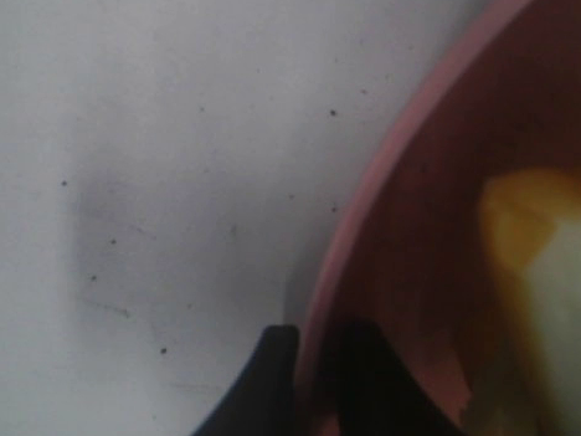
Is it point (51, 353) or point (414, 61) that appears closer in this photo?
point (414, 61)

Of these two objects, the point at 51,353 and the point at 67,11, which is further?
the point at 51,353

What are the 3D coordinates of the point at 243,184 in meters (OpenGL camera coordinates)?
(-0.009, 0.006, -0.119)

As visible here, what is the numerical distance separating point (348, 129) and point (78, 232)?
56mm

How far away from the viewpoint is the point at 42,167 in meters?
0.119

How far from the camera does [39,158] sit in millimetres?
119

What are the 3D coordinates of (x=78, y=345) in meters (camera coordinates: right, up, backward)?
(-0.044, -0.027, -0.132)

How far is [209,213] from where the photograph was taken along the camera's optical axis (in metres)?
0.121

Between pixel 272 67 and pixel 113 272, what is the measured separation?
5.2cm

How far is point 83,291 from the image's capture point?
0.128 m

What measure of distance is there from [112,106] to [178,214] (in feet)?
0.077

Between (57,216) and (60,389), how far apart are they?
0.040 m

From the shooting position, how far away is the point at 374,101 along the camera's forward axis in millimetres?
112

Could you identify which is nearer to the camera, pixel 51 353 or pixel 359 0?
pixel 359 0

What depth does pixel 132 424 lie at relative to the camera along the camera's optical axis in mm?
139

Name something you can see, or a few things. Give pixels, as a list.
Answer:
- pink plate (415, 145)

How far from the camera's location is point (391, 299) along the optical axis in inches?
4.62

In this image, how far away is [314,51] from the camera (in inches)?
4.31
